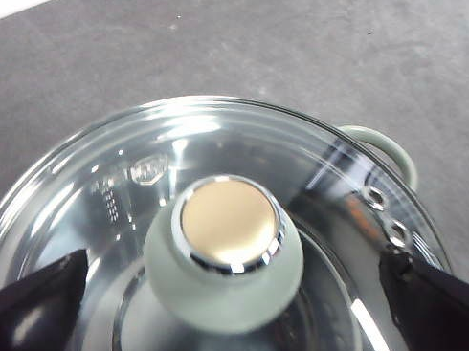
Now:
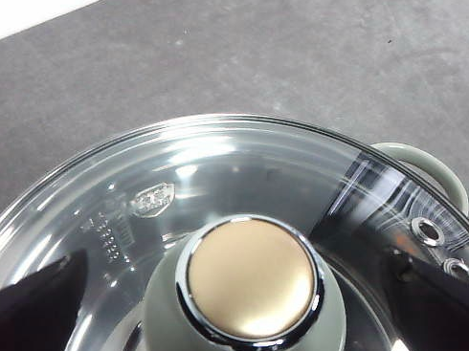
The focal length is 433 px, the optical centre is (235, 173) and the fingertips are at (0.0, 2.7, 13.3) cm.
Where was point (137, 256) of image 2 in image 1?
[136, 216]
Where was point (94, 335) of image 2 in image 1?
[101, 276]
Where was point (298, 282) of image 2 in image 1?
[265, 225]
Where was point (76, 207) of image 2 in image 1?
[85, 170]
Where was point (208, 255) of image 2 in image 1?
[197, 204]
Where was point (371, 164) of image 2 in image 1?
[337, 144]
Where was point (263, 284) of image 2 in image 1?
[239, 226]
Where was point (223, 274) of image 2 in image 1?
[209, 218]
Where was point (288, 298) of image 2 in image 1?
[257, 236]
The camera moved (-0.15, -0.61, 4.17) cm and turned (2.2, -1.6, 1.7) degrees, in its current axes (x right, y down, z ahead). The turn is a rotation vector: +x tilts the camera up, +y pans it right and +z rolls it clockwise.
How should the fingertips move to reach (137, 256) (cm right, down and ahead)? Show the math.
Same point in image 1: (136, 216)
Lens distortion: small
Corrected for the turn = (136, 216) rotated by (-2.2, 1.6, -1.7) degrees = (150, 235)
Shift in y = 235 − 256 = -21 px
Pixels from centre = 235 − 173 = 62 px
Depth = (focal length × move down − pixels from centre × move ahead) / shift = (433 × (-0.61) − 62 × 4.17) / (-21) = (-264.13 − 258.54) / (-21) = -522.67 / (-21) = 24.9 cm
Right of the camera = (x − centre x) × depth / focal length = (137 − 235) × 24.9 / 433 = -5.6 cm
Down from the camera = (y − centre y) × depth / focal length = (256 − 173) × 24.9 / 433 = 4.8 cm
Offset = (right, down, depth) − fingertips = (-5.6, 4.8, 24.9) − (0.0, 2.7, 13.3) = (-5.6, 2.1, 11.6) cm
Is that point where the fingertips would close? no
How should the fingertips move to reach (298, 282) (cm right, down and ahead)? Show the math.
Same point in image 1: (265, 225)
Lens distortion: small
Corrected for the turn = (265, 225) rotated by (-2.2, 1.6, -1.7) degrees = (279, 241)
Shift in y = 241 − 282 = -41 px
Pixels from centre = 241 − 173 = 68 px
Depth = (focal length × move down − pixels from centre × move ahead) / shift = (433 × (-0.61) − 68 × 4.17) / (-41) = (-264.13 − 283.56) / (-41) = -547.69 / (-41) = 13.4 cm
Right of the camera = (x − centre x) × depth / focal length = (298 − 235) × 13.4 / 433 = 1.9 cm
Down from the camera = (y − centre y) × depth / focal length = (282 − 173) × 13.4 / 433 = 3.4 cm
Offset = (right, down, depth) − fingertips = (1.9, 3.4, 13.4) − (0.0, 2.7, 13.3) = (1.9, 0.7, 0.1) cm
Is that point where the fingertips would close? yes
